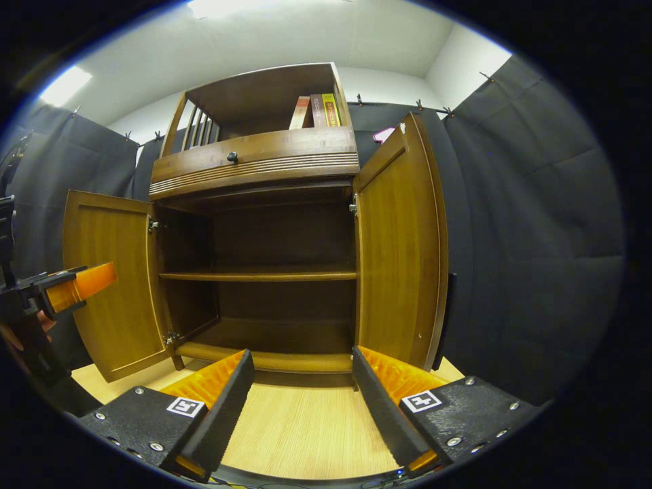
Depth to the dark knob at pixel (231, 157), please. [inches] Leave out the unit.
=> 17.0
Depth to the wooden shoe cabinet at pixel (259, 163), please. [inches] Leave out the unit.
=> 17.7
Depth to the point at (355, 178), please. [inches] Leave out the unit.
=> 17.2
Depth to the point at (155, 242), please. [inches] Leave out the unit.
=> 19.1
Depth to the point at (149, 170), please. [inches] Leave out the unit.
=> 40.0
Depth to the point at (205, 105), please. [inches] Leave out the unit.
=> 25.2
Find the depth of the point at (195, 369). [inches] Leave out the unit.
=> 19.9
